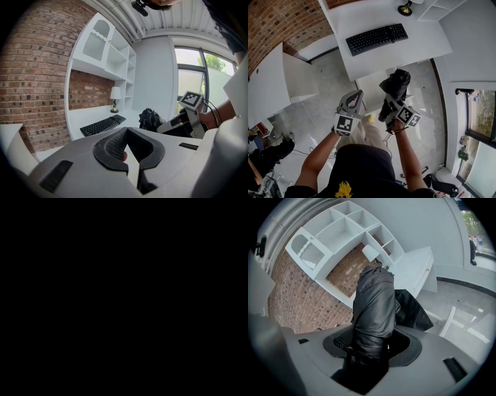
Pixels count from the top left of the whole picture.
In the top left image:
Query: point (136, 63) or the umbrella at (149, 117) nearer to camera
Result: the umbrella at (149, 117)
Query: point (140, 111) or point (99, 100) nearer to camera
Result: point (99, 100)
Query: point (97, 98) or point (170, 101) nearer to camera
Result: point (97, 98)
